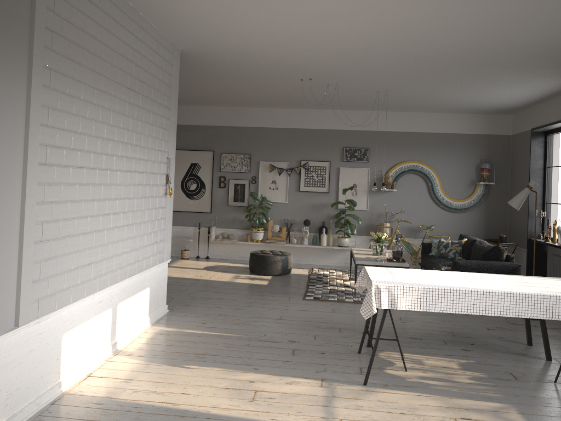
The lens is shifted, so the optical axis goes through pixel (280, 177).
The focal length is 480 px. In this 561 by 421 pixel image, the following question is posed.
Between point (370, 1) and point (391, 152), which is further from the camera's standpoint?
point (391, 152)

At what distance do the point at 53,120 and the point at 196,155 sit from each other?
6.55 metres

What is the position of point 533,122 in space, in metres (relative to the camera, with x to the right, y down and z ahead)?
(4.23, -0.92, 8.09)

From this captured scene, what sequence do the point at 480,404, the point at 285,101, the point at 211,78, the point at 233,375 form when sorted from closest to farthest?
the point at 480,404
the point at 233,375
the point at 211,78
the point at 285,101

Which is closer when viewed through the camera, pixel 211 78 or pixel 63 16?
pixel 63 16

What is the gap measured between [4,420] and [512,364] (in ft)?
12.9

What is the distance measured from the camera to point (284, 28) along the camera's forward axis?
466cm

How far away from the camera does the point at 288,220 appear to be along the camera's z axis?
9445 millimetres

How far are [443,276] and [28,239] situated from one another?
3.15m

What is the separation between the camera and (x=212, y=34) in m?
4.93

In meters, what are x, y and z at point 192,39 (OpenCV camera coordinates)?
(-0.94, -1.46, 5.16)

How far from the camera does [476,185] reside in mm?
9090

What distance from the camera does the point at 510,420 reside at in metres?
3.21

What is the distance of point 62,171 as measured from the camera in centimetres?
322

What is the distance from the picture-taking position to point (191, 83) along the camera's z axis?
7462 millimetres

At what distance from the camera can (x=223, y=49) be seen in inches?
215

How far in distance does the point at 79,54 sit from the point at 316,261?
681cm

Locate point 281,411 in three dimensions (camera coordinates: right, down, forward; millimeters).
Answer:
(9, 1547, 3205)

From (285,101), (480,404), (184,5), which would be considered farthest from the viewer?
(285,101)

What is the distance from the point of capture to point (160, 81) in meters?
4.98

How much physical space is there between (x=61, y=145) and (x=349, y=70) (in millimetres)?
3991

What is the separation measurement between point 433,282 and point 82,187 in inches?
108

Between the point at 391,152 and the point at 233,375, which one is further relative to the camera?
the point at 391,152
